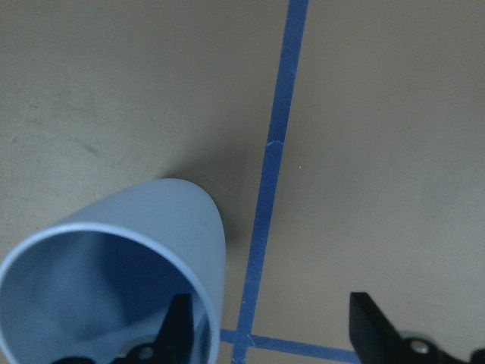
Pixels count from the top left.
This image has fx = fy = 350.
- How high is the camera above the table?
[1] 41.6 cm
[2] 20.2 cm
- [2] 20.2 cm
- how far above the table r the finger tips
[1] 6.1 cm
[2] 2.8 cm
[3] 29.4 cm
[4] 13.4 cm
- [1] 6.1 cm
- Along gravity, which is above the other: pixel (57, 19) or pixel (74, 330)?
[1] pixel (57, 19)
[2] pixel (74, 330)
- [2] pixel (74, 330)
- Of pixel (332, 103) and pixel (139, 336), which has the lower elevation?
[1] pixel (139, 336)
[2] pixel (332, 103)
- [2] pixel (332, 103)
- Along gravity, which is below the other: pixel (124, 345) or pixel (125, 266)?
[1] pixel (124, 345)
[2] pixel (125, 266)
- [2] pixel (125, 266)
